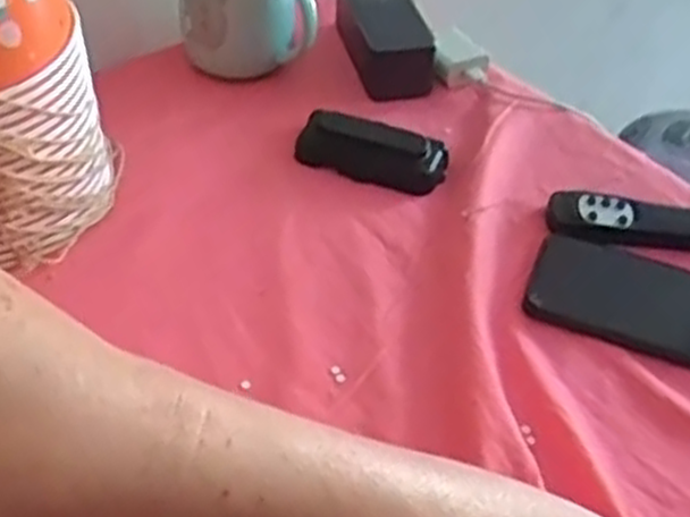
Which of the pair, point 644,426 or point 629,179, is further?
point 629,179

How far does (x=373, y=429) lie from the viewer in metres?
0.506

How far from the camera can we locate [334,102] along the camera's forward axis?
723mm

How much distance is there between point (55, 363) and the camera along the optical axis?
0.203 m

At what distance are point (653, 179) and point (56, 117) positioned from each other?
1.417 feet

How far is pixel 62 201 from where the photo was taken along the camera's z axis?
0.567m

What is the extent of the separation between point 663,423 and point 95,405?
394 millimetres

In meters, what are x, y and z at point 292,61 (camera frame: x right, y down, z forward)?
(-0.043, -0.162, 0.737)

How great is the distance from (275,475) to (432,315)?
1.062 feet

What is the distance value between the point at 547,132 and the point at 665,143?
2.533 feet

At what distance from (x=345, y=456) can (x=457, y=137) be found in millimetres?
465

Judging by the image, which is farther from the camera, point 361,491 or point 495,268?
point 495,268

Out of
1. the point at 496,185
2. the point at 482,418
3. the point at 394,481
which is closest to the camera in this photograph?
the point at 394,481

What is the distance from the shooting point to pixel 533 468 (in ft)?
1.555

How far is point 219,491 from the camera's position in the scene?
222 millimetres

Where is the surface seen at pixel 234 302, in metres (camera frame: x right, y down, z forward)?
(-0.069, 0.027, 0.561)

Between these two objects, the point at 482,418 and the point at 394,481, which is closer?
the point at 394,481

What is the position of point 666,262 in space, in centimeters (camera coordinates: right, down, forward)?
(21.5, 0.3, 60.7)

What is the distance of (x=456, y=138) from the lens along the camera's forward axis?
27.06 inches

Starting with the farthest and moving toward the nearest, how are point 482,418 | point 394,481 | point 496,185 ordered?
point 496,185 → point 482,418 → point 394,481

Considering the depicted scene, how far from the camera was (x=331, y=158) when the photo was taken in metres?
0.661

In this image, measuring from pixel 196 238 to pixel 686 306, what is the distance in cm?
33.1

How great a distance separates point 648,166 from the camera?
685 mm
